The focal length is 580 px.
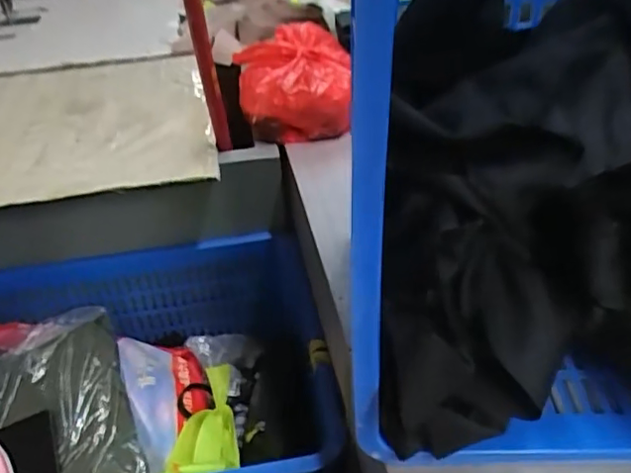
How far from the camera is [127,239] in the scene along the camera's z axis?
0.846 meters

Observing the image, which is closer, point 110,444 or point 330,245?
point 330,245

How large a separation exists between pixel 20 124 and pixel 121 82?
0.198 metres

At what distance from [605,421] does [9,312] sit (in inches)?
31.94

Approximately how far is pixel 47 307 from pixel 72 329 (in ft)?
0.231

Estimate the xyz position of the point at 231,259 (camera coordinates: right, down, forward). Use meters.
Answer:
(-0.133, 0.037, 0.920)

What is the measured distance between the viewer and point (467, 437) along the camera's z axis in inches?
16.82

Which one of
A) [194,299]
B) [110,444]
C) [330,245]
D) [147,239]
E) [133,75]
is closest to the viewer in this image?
[330,245]

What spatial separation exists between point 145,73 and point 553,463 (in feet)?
2.979

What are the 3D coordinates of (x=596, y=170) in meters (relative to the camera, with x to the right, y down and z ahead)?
(0.187, -0.044, 0.387)

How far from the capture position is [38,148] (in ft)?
2.810

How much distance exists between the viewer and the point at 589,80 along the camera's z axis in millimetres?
420

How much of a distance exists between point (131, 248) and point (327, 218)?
12.58 inches

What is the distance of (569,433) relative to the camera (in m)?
0.459

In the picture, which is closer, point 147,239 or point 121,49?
point 147,239

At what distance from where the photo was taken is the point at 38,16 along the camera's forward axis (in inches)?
53.10

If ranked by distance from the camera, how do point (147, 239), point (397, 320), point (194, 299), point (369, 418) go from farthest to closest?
point (194, 299), point (147, 239), point (369, 418), point (397, 320)

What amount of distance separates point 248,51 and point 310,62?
0.454ft

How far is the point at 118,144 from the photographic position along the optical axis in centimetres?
85.8

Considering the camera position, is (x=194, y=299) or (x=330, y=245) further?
(x=194, y=299)

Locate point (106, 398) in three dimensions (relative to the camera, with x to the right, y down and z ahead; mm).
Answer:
(-290, 225, 810)

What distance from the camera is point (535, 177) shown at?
1.252 feet

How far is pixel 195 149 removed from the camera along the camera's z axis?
32.82 inches
